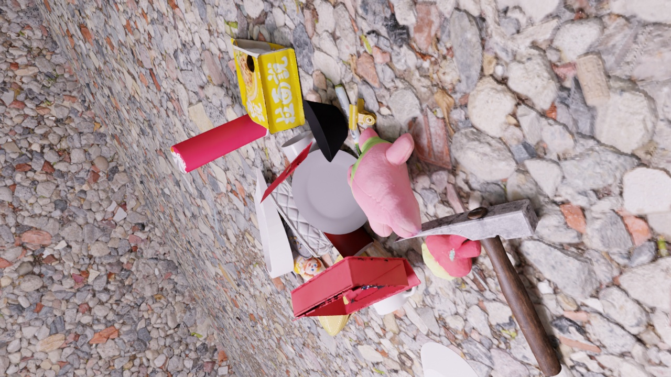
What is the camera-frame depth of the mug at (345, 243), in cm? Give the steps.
Edges: (323, 233), (373, 240)
True size across the view ≈ 10.9 cm
Apparent size = √((373 - 323)² + (240 - 233)²) = 50 px
Focal length ≈ 480 px
Depth = focal length · true size / apparent size = 480 · 10.9 / 50 = 104.6 cm
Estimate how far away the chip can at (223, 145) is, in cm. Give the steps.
Edges: (176, 162), (259, 124)
True size across the view ≈ 21.0 cm
Apparent size = √((259 - 176)² + (162 - 124)²) = 91 px
Depth = focal length · true size / apparent size = 480 · 21.0 / 91 = 110.8 cm
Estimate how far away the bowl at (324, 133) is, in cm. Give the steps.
Edges: (303, 100), (331, 161)
True size across the view ≈ 12.4 cm
Apparent size = √((331 - 303)² + (161 - 100)²) = 67 px
Depth = focal length · true size / apparent size = 480 · 12.4 / 67 = 88.8 cm
